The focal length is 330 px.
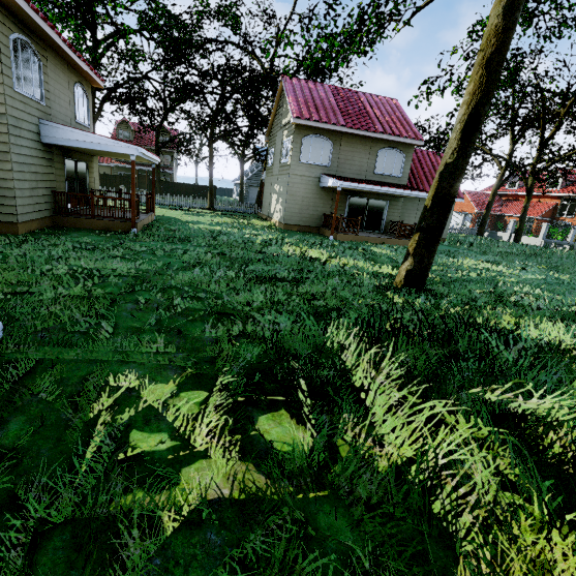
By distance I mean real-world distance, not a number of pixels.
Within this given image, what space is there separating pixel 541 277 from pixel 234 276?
1372 centimetres

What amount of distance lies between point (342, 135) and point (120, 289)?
17.9 meters

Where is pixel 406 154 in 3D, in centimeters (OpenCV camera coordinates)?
(762, -857, 2157)

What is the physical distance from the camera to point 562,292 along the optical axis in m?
11.5

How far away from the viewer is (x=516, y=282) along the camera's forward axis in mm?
12556

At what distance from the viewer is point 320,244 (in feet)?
49.6

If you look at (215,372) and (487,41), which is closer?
(215,372)

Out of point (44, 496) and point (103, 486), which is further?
point (103, 486)

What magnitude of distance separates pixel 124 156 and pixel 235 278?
9997 mm

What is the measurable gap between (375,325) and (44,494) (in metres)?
4.82

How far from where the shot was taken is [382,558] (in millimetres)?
2047

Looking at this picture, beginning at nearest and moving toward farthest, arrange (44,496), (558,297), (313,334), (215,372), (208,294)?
(44,496) → (215,372) → (313,334) → (208,294) → (558,297)

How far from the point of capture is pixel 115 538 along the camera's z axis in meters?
2.00

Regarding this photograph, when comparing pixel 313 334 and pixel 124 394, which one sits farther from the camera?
pixel 313 334

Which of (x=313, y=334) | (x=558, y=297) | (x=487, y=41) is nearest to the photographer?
(x=313, y=334)

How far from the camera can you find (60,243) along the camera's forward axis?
955cm

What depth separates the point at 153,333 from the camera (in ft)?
14.5

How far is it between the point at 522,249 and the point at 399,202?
1030cm

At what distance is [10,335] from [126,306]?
1.74m

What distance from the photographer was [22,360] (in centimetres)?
367

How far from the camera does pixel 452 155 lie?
8.26 m

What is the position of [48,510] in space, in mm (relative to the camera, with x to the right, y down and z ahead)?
(-1509, 1396, 2026)

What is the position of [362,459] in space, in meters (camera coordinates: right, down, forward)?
(0.61, 1.41, 2.72)
